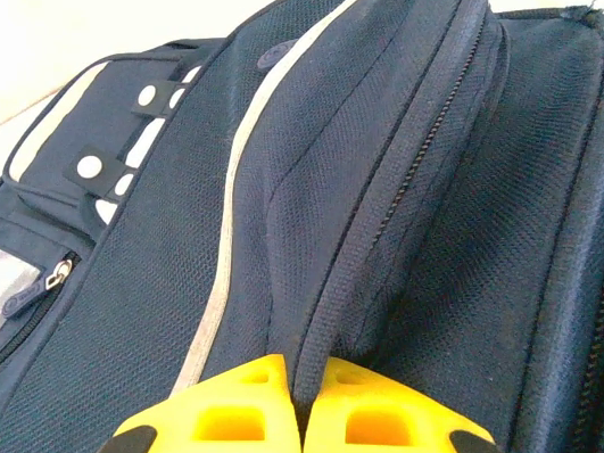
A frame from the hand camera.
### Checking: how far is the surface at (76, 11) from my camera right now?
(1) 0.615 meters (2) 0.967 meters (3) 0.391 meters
3

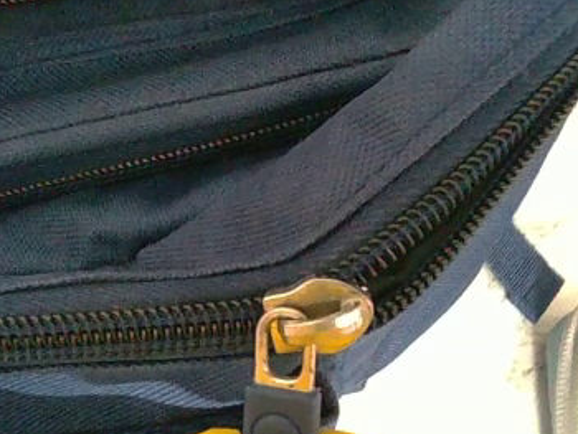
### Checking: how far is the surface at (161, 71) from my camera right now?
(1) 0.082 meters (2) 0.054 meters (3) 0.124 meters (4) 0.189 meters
4

